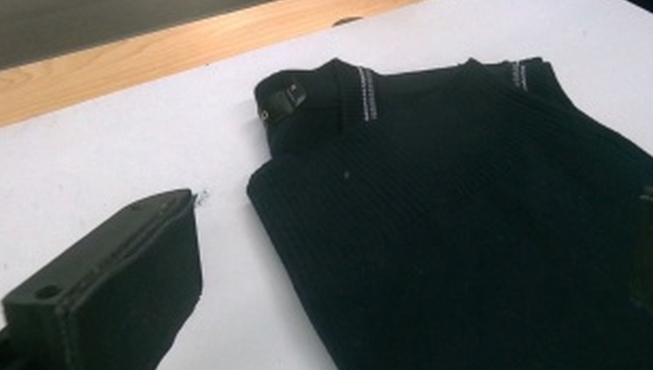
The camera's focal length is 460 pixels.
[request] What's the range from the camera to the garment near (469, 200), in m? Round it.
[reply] 0.24 m
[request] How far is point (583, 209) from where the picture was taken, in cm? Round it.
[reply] 23 cm
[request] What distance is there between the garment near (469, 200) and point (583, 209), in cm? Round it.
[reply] 6 cm
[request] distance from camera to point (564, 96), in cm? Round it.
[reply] 28 cm
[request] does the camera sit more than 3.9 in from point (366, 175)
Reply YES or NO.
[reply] YES
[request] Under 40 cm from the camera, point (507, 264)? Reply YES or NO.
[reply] YES
